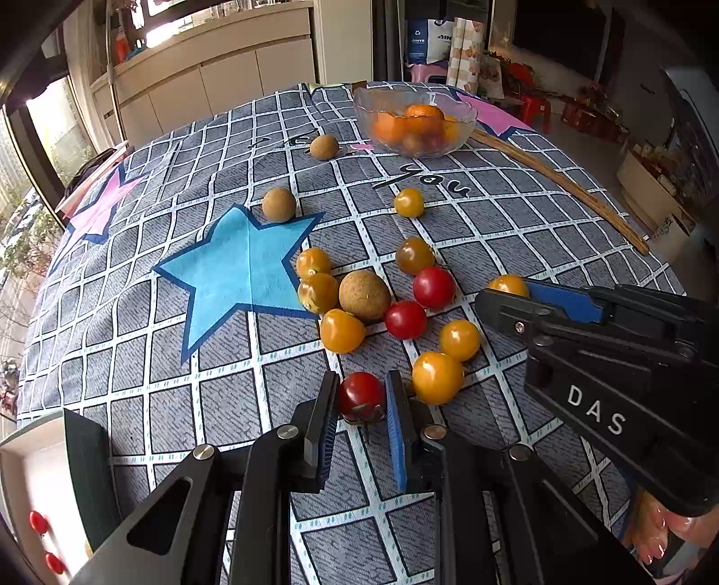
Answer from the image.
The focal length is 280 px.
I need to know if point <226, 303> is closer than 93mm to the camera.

no

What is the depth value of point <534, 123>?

156.7cm

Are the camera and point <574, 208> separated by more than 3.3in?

yes

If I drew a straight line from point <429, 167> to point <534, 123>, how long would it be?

233.6cm

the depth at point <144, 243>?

19.0cm

